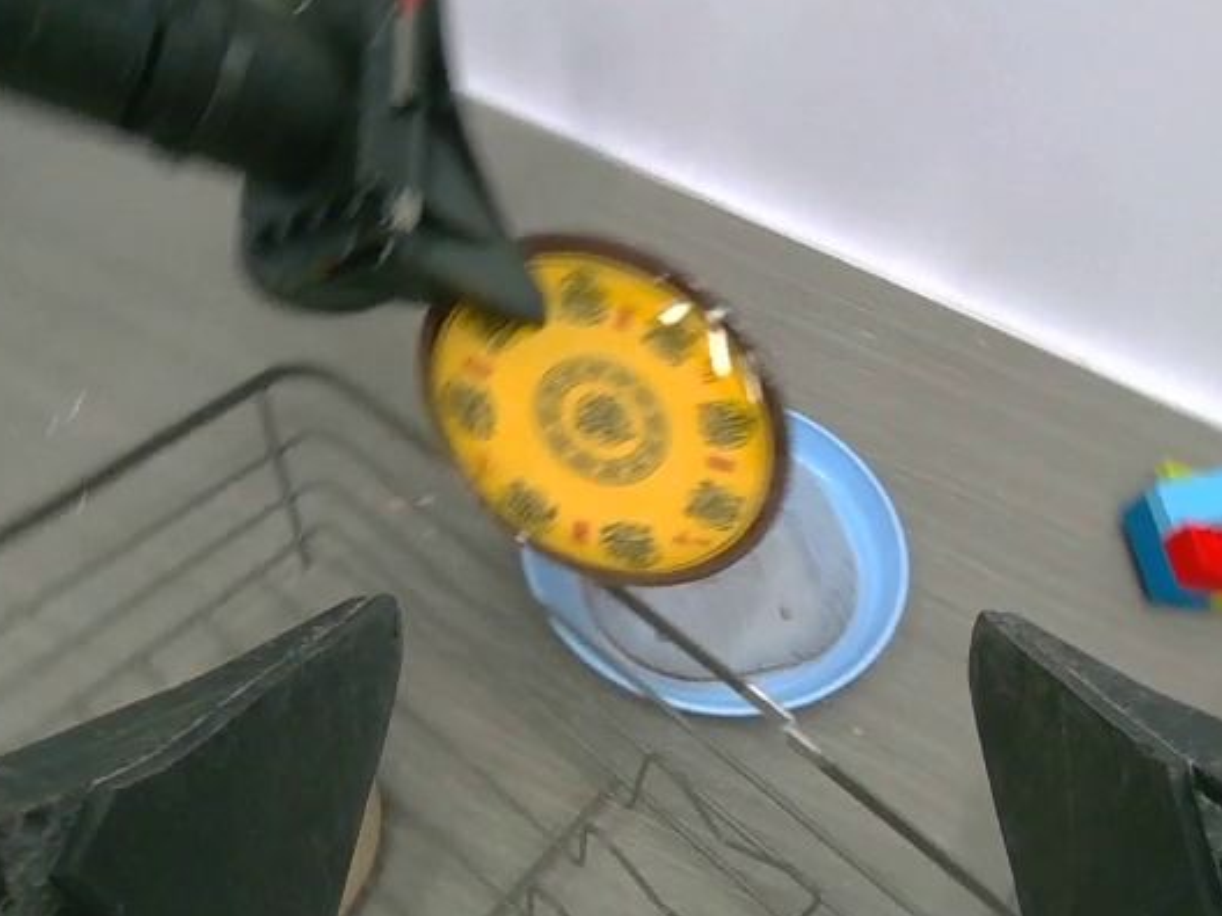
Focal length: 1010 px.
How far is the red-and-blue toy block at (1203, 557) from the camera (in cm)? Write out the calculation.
True span ≈ 7.8 cm
Edges: (1203, 471), (1203, 608)
Span in pixels = 608 - 471 = 137 px
Distance from the camera = focal length * true span / span in pixels = 1010 * 7.8 / 137 = 57.5 cm
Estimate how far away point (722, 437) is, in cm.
40.9
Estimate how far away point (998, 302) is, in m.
0.69
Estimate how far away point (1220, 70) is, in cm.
54.6
